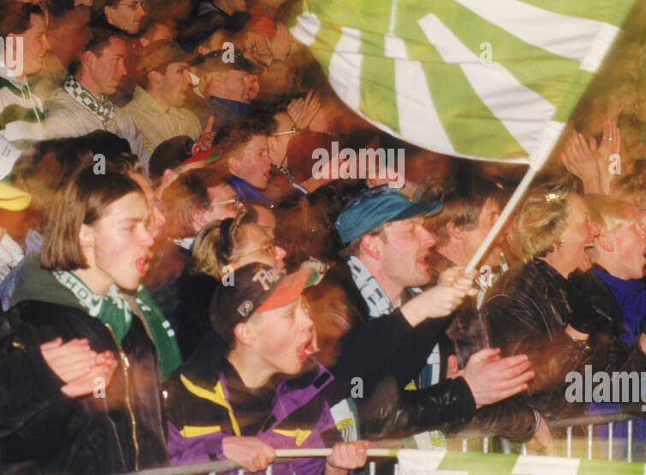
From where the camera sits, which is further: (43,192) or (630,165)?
(630,165)

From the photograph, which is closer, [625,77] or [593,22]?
[593,22]

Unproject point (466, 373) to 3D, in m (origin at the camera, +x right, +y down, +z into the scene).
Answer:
(0.45, 0.43, 3.67)

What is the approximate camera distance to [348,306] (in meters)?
3.56

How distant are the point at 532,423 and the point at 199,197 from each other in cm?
126

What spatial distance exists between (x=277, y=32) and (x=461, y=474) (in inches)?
59.0

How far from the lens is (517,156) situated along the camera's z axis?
3.49m

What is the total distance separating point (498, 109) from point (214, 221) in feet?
2.99

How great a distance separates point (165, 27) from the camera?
3.64 m

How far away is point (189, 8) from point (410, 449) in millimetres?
1520

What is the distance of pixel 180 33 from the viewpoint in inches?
145

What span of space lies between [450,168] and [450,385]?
68cm

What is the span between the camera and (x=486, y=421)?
12.0 ft

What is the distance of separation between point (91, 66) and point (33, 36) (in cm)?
19

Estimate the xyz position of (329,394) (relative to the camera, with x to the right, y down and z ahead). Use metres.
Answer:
(0.02, 0.47, 3.52)

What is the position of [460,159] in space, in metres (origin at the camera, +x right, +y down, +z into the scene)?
(0.43, -0.25, 3.65)

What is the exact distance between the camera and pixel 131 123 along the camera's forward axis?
3.54 metres

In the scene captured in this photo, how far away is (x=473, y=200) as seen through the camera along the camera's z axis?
3.69 metres

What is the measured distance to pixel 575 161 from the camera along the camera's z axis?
3887 millimetres

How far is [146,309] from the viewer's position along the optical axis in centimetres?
332
